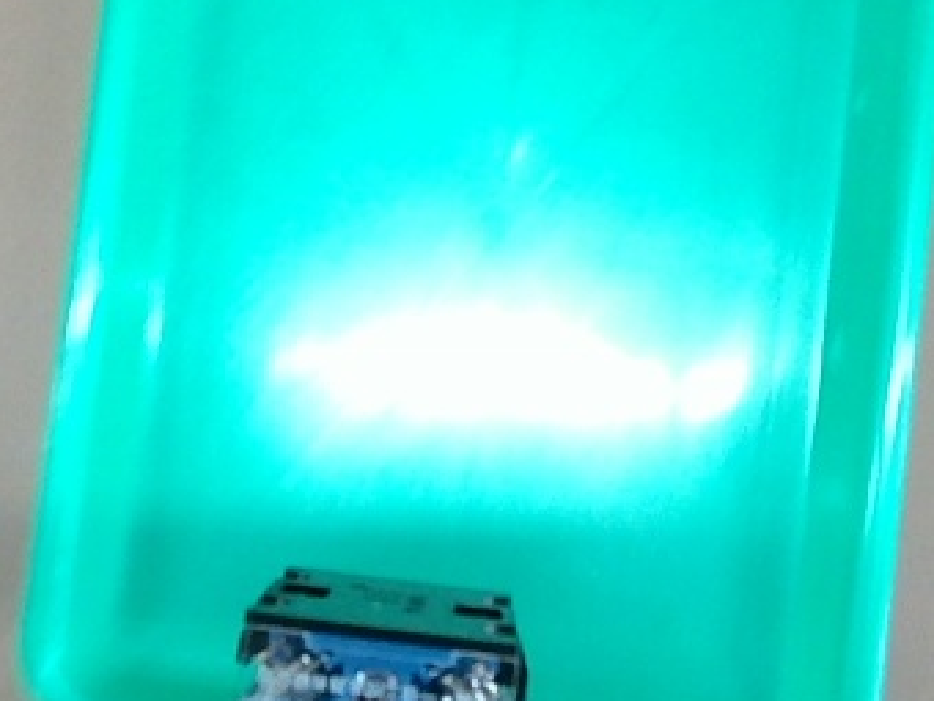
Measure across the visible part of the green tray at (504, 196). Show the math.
Actual span ≈ 25.2 cm
Opposite edges: (79, 205), (918, 293)
Span in pixels = √((918 − 79)² + (293 − 205)²) = 844 px
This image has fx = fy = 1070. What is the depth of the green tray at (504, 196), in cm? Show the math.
Depth = focal length × actual span ÷ span in pixels = 1070 × 25.2 ÷ 844 = 31.9 cm
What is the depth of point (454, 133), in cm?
34.0
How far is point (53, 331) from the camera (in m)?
0.34
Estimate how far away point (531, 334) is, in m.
0.34
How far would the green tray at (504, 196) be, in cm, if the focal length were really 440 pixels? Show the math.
Depth = focal length × actual span ÷ span in pixels = 440 × 25.2 ÷ 844 = 13.1 cm
